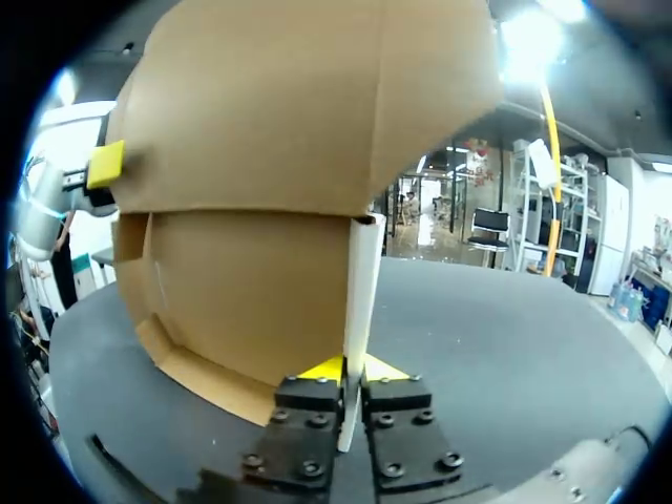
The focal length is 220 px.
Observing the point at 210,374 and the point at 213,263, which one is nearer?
the point at 213,263

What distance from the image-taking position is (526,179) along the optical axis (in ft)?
6.26

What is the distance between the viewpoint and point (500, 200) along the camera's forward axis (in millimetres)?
2580

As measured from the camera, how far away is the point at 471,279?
1.391ft

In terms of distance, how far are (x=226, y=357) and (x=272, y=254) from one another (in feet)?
0.37

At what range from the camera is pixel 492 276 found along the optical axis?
441 mm

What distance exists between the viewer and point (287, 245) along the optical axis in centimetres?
10.8

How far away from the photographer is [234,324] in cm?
13.9

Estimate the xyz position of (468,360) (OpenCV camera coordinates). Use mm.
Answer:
(124, 97, 195)

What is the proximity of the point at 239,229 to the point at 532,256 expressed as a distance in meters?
3.19

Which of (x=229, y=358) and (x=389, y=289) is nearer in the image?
(x=229, y=358)

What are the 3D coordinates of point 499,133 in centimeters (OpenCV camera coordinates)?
(220.1, -201.5, 225.6)

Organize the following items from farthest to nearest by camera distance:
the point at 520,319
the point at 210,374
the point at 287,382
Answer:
the point at 520,319 → the point at 210,374 → the point at 287,382

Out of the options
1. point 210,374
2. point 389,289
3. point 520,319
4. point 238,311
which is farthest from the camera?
point 389,289

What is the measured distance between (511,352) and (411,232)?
4214 millimetres

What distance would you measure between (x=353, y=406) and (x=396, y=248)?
144.68 inches

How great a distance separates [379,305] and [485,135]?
3.53 meters

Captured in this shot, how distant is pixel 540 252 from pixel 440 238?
6.356ft

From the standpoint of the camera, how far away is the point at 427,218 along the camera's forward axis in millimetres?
4136

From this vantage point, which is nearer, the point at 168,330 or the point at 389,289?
the point at 168,330

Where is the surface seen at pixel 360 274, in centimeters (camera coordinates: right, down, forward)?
(0.3, 0.2, 7.5)

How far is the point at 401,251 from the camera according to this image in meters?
3.54

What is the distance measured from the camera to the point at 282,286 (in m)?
0.12
